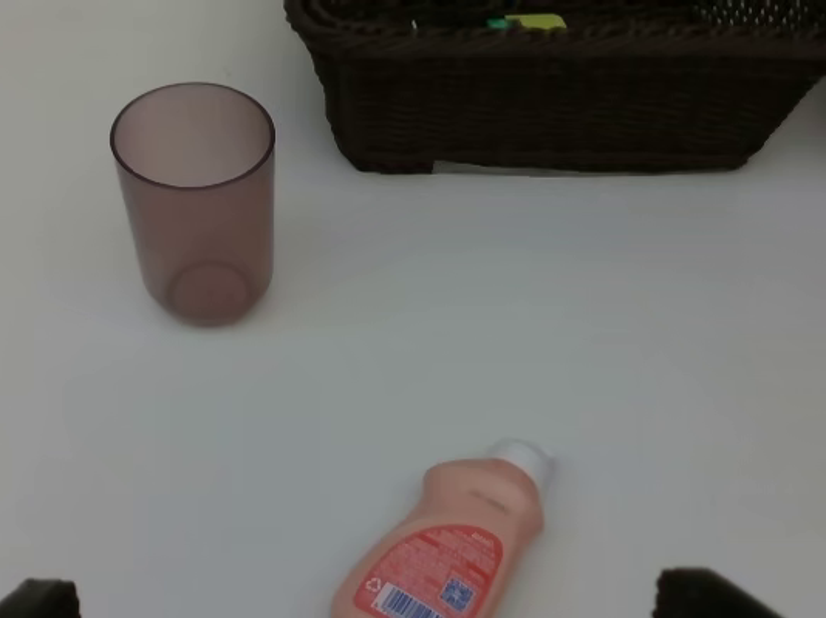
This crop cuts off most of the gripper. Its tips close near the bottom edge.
The separation between the fingertips and the pink bottle at x=444, y=569 measures 24.6 cm.
